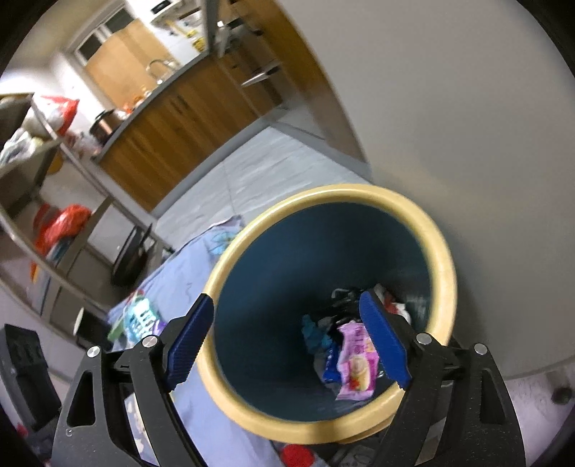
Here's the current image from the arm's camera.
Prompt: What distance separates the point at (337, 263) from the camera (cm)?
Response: 32.6 cm.

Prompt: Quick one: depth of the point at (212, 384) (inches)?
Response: 6.4 in.

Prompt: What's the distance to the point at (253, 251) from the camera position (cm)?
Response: 28.3 cm.

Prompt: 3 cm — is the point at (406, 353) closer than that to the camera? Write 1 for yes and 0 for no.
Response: 0

